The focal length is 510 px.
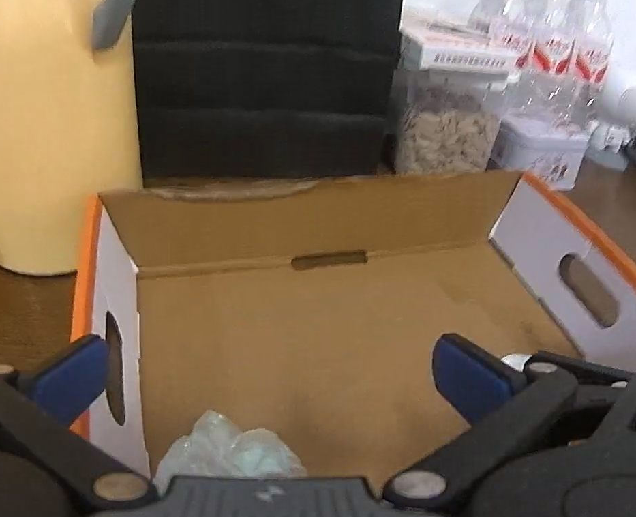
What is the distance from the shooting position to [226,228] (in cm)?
34.3

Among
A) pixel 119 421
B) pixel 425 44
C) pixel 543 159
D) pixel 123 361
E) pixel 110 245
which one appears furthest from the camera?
pixel 543 159

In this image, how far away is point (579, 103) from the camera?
22.30 inches

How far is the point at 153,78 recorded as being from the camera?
1.350 feet

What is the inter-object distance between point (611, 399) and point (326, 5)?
1.305ft

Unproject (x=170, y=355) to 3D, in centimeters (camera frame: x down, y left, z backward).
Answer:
(6.0, 8.8, -29.8)

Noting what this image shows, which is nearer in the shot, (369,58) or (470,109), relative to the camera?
(369,58)

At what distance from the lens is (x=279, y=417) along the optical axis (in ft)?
0.90

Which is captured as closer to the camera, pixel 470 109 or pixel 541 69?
pixel 470 109

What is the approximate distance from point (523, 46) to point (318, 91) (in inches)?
10.32

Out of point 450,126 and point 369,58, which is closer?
point 369,58

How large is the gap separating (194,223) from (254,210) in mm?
41

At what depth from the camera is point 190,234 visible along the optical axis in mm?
336

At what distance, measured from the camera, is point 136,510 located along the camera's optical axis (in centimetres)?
5.8

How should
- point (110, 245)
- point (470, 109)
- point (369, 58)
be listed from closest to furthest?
point (110, 245)
point (369, 58)
point (470, 109)

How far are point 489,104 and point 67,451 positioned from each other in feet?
1.56

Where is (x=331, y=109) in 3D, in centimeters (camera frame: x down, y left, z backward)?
(-13.7, -1.4, -45.7)

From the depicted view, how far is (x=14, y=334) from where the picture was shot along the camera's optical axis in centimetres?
28.8

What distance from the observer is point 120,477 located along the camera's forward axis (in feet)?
0.21

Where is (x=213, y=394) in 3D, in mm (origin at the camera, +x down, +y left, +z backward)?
(79, 58, -281)

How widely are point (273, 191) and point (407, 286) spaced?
12.2 cm

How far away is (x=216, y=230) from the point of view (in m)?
0.34

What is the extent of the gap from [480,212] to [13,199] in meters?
0.35
